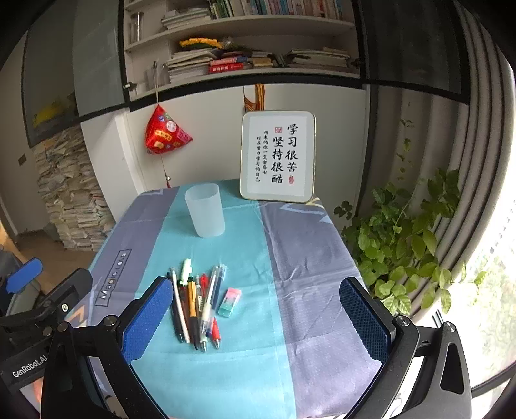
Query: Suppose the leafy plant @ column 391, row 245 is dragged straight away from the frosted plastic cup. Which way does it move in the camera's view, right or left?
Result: Right
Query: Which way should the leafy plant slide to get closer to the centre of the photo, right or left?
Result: Left
